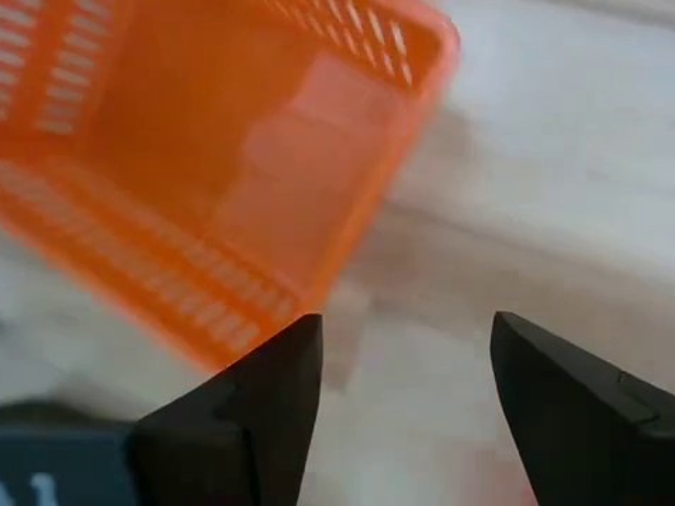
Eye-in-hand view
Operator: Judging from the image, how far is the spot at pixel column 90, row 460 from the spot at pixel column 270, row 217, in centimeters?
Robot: Best guess: 15.7 cm.
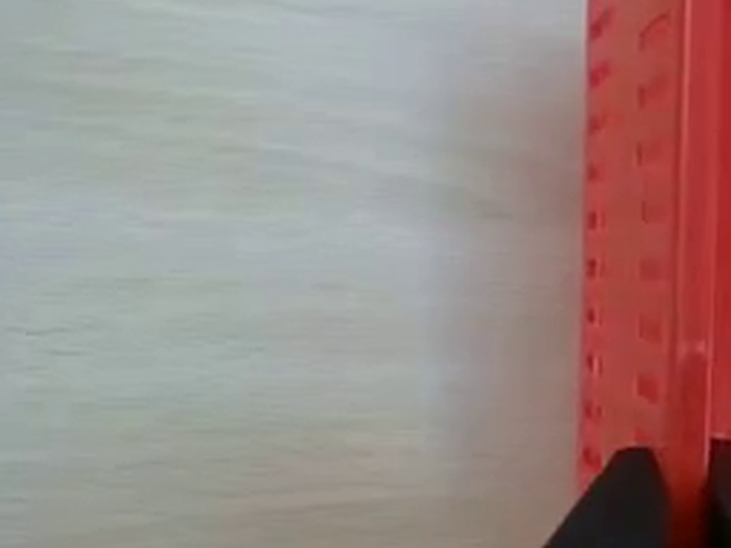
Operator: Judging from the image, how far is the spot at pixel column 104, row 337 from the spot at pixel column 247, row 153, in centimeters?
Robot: Best guess: 4.3 cm.
